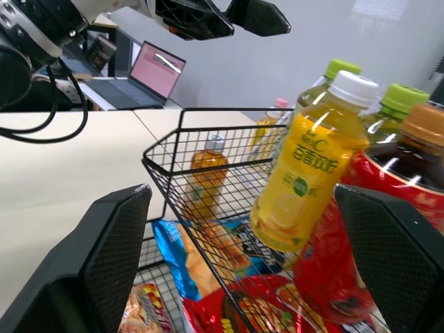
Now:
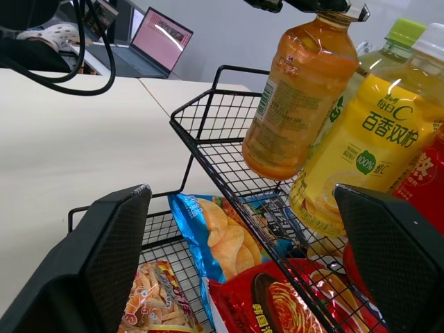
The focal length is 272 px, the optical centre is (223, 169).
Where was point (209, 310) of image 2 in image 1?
[182, 326]
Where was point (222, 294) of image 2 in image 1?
[194, 311]
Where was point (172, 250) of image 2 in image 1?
[159, 273]
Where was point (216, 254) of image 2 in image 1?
[192, 274]
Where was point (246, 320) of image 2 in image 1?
out of view
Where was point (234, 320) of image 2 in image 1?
out of view
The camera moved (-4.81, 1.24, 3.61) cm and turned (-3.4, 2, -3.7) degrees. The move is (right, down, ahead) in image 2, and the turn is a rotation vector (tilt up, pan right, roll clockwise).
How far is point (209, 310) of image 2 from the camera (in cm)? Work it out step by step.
In image 1: (182, 326)
Lens distortion: small
Without the rotation = (182, 326) rotated by (3.4, -2, 3.7) degrees = (164, 303)
Disparity in x = 164 − 209 = -45 px
Pixels from centre = 164 − 223 = -59 px
Depth = (focal length × move right − pixels from centre × move ahead) ÷ disparity = (272 × (-4.81) − (-59) × 3.61) ÷ (-45) = (-1308.32 − (-212.99)) ÷ (-45) = -1095.33 ÷ (-45) = 24.3 cm
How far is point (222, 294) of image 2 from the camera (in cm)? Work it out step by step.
In image 1: (194, 311)
Lens distortion: small
Without the rotation = (194, 311) rotated by (3.4, -2, 3.7) degrees = (177, 289)
Disparity in x = 177 − 222 = -45 px
Pixels from centre = 177 − 223 = -46 px
Depth = (focal length × move right − pixels from centre × move ahead) ÷ disparity = (272 × (-4.81) − (-46) × 3.61) ÷ (-45) = (-1308.32 − (-166.06)) ÷ (-45) = -1142.26 ÷ (-45) = 25.4 cm
